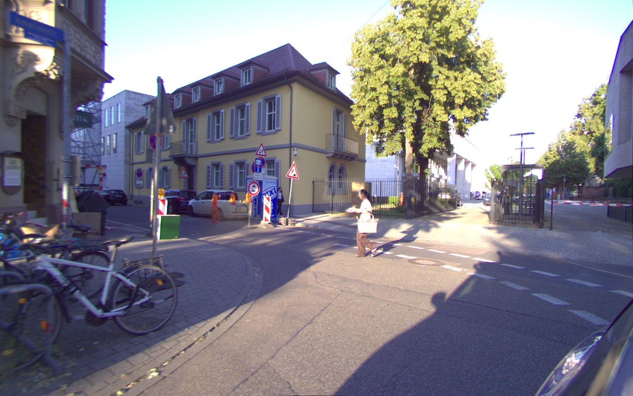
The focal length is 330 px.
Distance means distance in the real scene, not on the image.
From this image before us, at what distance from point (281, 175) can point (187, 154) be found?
33.8 feet

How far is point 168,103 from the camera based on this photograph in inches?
188

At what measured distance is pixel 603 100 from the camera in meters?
32.9

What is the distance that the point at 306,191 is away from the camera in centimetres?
2025

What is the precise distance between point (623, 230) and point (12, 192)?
19.9 meters

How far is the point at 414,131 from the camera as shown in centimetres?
2355

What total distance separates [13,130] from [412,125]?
1767 centimetres

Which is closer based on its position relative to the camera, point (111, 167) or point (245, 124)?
point (245, 124)

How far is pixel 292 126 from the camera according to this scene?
1927cm

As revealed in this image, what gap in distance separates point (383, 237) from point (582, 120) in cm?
7753

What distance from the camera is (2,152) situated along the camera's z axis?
7270 mm

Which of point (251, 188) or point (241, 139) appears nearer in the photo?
point (251, 188)

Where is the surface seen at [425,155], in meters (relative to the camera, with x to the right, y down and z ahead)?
(8.08, -2.67, 23.42)

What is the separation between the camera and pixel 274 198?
16167 millimetres

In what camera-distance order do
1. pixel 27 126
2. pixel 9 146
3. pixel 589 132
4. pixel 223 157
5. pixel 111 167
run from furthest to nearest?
pixel 589 132
pixel 111 167
pixel 223 157
pixel 27 126
pixel 9 146

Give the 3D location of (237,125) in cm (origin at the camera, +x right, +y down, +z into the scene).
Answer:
(-531, -465, 2314)

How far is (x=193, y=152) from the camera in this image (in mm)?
27258

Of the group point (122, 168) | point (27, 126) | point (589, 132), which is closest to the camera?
point (27, 126)

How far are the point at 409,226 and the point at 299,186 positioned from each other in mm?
7406

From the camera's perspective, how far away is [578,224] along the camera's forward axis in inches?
583

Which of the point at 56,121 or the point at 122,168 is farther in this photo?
the point at 122,168

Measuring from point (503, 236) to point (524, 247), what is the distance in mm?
1779

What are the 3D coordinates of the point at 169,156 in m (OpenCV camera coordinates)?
(-12.10, -3.10, 27.77)
